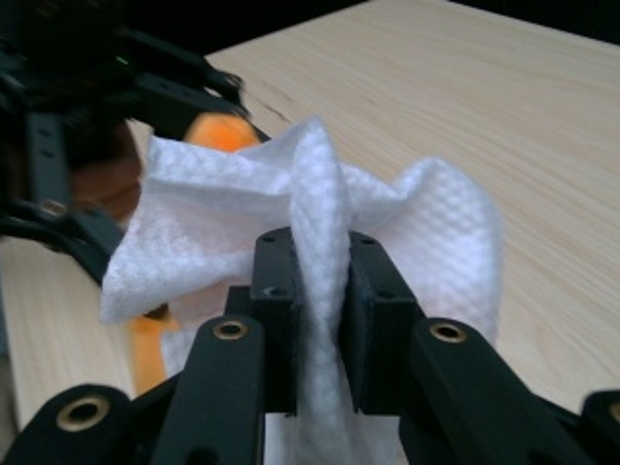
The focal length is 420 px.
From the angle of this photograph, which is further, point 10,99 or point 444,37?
point 444,37

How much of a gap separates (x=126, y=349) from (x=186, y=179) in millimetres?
170

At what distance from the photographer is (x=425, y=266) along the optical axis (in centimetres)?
12.1

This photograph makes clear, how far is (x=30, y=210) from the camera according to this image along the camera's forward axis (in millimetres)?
128

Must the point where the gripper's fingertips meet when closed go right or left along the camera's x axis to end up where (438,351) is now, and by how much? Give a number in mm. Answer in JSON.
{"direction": "right", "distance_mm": 21}

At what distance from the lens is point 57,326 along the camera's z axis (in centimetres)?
24.1

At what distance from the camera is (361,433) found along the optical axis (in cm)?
8.6

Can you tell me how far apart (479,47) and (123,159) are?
1.410 ft

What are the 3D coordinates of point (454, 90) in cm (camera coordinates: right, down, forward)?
(13.6, -13.6, 41.3)

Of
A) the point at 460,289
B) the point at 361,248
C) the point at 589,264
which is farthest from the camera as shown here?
the point at 589,264

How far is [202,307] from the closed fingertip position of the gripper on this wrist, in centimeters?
3.2

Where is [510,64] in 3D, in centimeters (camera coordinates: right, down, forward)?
(20.2, -17.0, 44.3)

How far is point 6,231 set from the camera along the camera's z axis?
125 millimetres

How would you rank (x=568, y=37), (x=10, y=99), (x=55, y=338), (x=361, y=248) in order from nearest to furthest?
(x=361, y=248)
(x=10, y=99)
(x=55, y=338)
(x=568, y=37)

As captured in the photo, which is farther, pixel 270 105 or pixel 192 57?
pixel 270 105

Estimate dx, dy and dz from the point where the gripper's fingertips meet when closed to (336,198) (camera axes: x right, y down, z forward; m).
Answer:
(0.007, -0.014, -0.021)

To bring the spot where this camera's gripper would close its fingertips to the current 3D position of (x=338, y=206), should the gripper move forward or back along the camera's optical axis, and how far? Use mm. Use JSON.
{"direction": "back", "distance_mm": 21}

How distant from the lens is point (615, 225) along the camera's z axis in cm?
28.0

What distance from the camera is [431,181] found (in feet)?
0.399

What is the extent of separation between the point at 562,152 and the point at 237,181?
0.317 metres

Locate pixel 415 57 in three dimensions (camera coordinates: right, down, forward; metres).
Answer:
(0.114, -0.192, 0.471)

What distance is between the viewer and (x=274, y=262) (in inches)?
3.40

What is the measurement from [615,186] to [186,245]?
31.2cm

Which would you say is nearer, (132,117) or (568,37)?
(132,117)

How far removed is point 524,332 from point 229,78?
196mm

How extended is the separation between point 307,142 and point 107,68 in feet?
0.362

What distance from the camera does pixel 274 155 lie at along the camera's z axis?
0.113 m
